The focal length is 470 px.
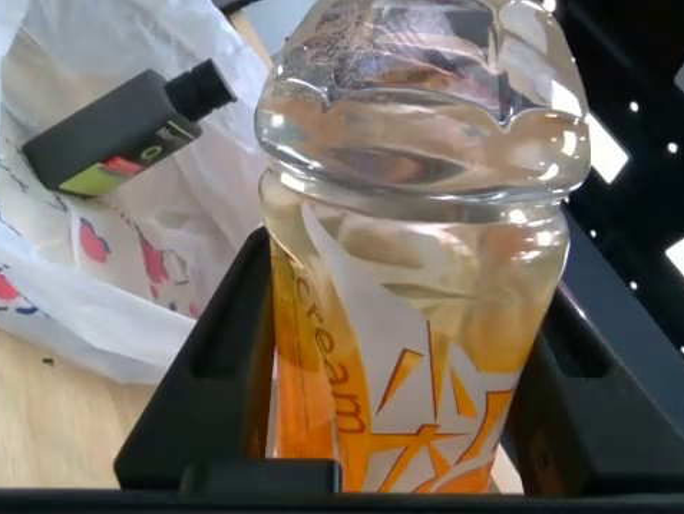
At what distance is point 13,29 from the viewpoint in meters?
0.285

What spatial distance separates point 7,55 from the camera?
0.300 metres

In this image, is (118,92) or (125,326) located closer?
(125,326)

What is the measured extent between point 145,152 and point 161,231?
94 millimetres

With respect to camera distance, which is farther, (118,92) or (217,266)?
(217,266)

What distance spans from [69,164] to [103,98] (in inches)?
1.68

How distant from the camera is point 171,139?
300 mm

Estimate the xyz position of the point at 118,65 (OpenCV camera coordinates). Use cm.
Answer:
(-15.9, -13.6, 33.9)

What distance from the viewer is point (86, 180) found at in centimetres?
28.6

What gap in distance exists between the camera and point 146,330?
19.2 cm

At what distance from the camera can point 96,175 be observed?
0.943ft

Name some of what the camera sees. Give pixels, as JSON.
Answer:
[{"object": "bag", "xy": [78, 272]}, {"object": "bottle", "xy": [415, 272]}]

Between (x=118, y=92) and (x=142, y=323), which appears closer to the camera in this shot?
(x=142, y=323)

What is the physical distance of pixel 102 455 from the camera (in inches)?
8.00

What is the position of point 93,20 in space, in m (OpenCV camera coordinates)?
(-0.168, -0.160, 0.322)

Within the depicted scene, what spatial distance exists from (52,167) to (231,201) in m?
0.144

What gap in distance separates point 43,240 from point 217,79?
0.447 feet

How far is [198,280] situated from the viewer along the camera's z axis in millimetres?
385
